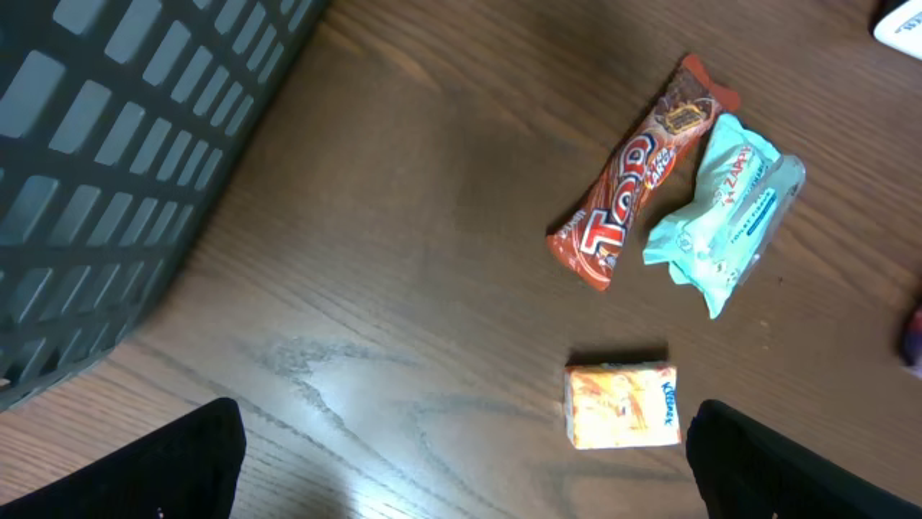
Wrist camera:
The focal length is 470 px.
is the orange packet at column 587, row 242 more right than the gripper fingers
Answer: Yes
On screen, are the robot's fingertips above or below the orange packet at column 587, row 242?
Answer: The robot's fingertips appear below the orange packet at column 587, row 242 in the frame.
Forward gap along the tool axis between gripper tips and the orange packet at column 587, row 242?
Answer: Looks like 21.6 cm.
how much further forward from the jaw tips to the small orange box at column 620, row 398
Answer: I'd say 16.6 cm.
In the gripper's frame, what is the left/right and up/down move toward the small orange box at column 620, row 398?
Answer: You'd move 10.3 cm to the right and 14.5 cm down.
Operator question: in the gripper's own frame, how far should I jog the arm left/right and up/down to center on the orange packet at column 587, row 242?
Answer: To line the gripper up with the orange packet at column 587, row 242 in its own frame, it should move 8.2 cm to the right and 5.5 cm down.
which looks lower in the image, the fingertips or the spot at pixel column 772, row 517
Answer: In the image, the spot at pixel column 772, row 517 appears lower than the fingertips.
